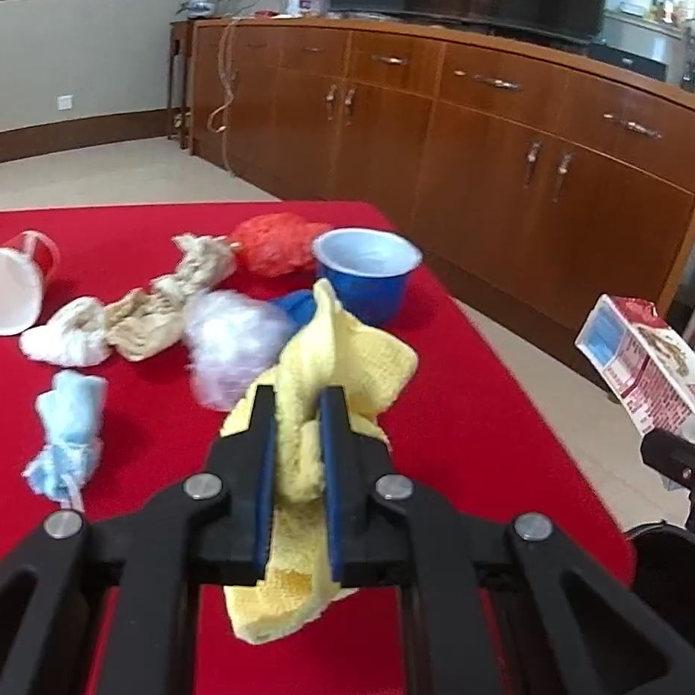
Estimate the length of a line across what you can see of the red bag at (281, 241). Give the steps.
Physical size ~ 5.9 cm
Edges: (277, 212), (287, 275)
Size in pixels = sqrt((287 - 277)**2 + (275 - 212)**2) = 64 px
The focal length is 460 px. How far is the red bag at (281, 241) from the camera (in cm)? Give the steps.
Depth = focal length * physical size / size in pixels = 460 * 5.9 / 64 = 42.4 cm
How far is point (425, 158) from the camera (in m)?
1.301
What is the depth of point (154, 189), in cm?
194.4
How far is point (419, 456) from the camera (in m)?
0.253
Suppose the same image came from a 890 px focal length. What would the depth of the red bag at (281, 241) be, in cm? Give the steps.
Depth = focal length * physical size / size in pixels = 890 * 5.9 / 64 = 82.0 cm
